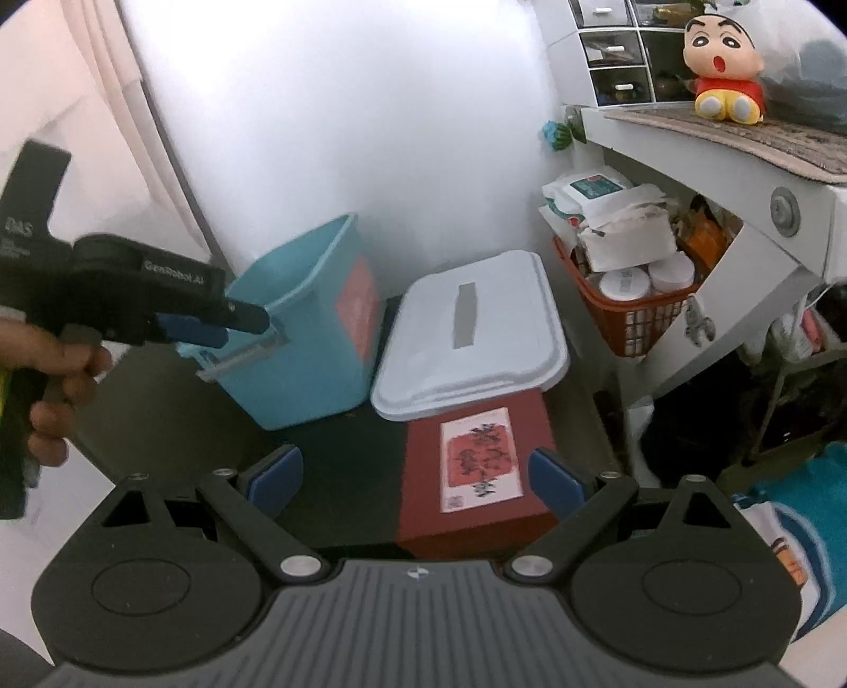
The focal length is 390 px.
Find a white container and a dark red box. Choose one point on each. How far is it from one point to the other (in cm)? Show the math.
White container: pixel (477, 331), depth ≈ 41.5 cm
Dark red box: pixel (489, 531), depth ≈ 22.0 cm
Difference in the image plane ≈ 13.6 cm
Depth difference = 41.5 − 22.0 = 19.5 cm
Total distance = √(difference in the image plane² + depth difference²) = √(13.6² + 19.5²) = 23.8 cm
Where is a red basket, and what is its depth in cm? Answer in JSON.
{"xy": [630, 326], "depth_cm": 35.0}
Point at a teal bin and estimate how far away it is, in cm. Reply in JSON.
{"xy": [310, 369], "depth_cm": 38.9}
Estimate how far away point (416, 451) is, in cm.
28.6
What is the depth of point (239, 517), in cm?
6.8
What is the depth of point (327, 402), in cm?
42.0
